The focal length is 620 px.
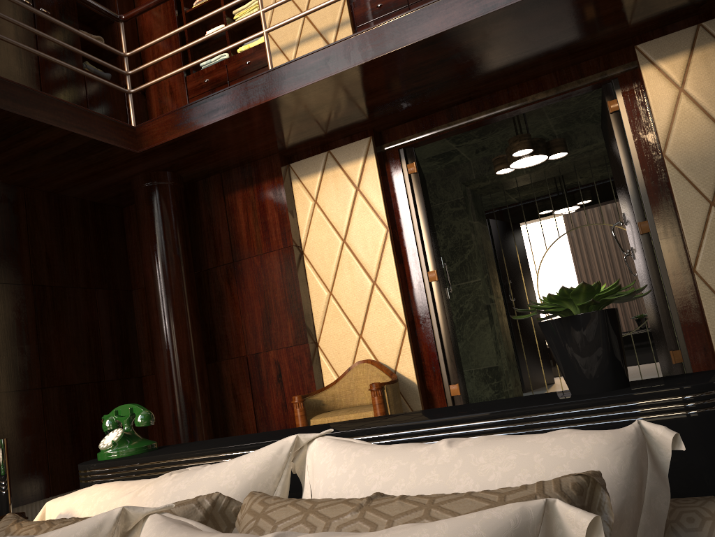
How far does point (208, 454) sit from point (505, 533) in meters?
0.98

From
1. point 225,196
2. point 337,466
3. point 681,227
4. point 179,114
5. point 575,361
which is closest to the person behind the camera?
point 337,466

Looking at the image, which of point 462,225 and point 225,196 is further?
point 462,225

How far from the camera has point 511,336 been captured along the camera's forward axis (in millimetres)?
5206

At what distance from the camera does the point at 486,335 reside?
16.3ft

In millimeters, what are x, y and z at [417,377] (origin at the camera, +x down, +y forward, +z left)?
(626, 3548, -342)

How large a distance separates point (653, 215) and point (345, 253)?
1712 mm

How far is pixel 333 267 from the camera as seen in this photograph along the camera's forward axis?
12.5 ft

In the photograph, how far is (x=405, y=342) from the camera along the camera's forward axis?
3573 millimetres

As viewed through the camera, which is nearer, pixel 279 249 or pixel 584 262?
pixel 279 249

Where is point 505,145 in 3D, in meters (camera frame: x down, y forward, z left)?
(-0.97, 4.90, -1.17)

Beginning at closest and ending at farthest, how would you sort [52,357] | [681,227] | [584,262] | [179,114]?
[681,227] → [179,114] → [52,357] → [584,262]

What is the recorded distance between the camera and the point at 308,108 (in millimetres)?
3372

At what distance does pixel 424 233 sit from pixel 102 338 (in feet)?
7.21

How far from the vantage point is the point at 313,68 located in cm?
310

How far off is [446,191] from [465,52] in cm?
222

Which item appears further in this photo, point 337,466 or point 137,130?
point 137,130

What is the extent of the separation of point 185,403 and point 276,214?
4.17 feet

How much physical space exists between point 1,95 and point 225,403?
215 cm

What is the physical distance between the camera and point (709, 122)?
118 inches

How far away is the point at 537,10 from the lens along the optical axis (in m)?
2.78

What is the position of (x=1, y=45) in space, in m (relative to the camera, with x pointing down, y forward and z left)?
(-1.31, 3.62, 2.09)

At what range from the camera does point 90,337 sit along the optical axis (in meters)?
3.96
